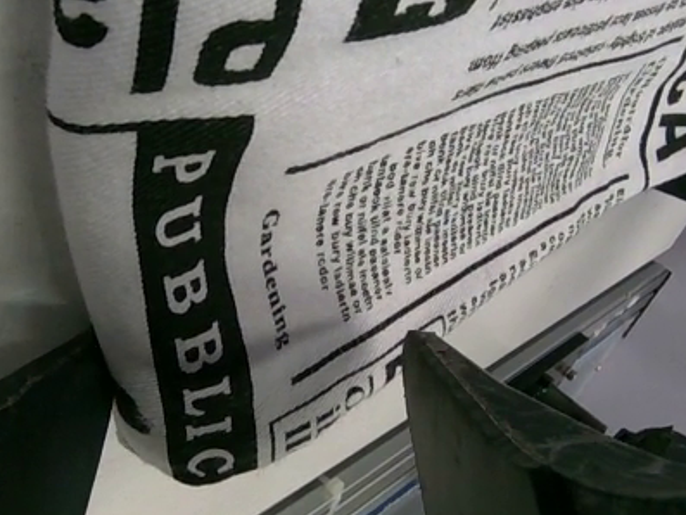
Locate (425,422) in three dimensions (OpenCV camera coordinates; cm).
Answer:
(1.6, 3.2, 13.1)

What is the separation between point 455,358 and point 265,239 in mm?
42

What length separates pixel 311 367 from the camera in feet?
0.509

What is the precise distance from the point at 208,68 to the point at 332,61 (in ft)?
0.080

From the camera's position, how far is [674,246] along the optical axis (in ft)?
2.404

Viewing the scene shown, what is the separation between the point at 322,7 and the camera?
0.104m

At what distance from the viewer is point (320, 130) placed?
12.3 centimetres

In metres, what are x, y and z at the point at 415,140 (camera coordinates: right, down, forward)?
(0.015, -0.025, 0.147)

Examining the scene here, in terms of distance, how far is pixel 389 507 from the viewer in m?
0.462

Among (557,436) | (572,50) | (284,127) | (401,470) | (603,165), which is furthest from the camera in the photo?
(401,470)

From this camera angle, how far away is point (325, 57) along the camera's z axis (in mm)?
112

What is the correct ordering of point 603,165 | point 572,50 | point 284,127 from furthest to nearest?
point 603,165 > point 572,50 > point 284,127

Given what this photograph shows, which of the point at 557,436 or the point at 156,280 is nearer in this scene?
the point at 557,436

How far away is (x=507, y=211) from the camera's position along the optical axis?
0.195m

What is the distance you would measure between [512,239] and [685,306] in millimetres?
626

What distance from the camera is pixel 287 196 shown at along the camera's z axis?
0.128 m

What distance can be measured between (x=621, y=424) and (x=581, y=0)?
76.6cm

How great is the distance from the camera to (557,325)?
515 millimetres

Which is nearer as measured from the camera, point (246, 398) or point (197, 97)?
point (197, 97)

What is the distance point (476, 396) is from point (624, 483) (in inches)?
1.39

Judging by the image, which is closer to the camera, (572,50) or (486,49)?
(486,49)

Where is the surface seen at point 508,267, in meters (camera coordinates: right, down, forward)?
(0.049, 0.003, 0.209)

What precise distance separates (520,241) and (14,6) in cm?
15.7
